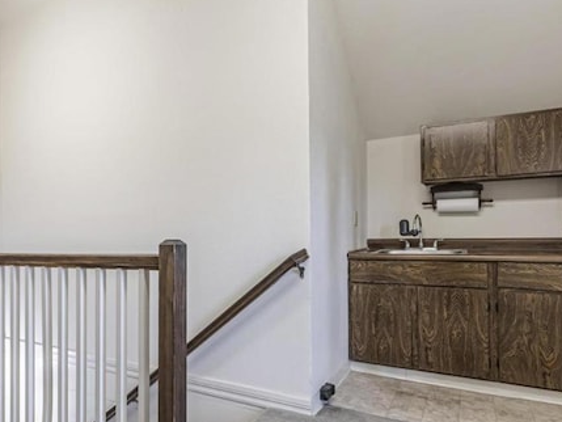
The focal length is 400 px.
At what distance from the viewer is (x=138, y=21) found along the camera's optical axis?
3072mm

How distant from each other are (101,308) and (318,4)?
218 cm

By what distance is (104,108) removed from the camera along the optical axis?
10.6 ft

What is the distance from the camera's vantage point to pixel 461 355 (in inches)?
109

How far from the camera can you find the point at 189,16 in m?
2.83

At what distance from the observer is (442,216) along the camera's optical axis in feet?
11.6

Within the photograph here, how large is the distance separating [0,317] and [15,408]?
17.7 inches

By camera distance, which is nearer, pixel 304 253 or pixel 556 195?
pixel 304 253

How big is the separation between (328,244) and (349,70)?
1442 millimetres

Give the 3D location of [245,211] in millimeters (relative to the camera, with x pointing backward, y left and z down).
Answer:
(-2580, 234, 8)

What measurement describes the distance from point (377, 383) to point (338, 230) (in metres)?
1.12

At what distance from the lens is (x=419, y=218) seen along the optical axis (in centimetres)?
357

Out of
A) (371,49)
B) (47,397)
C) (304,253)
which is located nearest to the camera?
(47,397)

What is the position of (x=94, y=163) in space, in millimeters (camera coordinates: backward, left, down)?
(-3258, 1545, -392)

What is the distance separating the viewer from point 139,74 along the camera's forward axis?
305 cm

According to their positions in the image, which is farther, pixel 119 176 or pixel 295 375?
pixel 119 176

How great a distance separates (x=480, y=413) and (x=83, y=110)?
11.9ft

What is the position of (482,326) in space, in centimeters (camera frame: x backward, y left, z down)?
(-273, -132, 77)

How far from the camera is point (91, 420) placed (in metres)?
3.00

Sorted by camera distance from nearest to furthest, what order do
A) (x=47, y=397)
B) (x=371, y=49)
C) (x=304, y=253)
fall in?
(x=47, y=397) < (x=304, y=253) < (x=371, y=49)

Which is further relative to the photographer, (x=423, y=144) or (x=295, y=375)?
(x=423, y=144)

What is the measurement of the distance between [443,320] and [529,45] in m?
1.93

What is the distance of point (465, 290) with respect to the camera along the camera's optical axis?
279cm
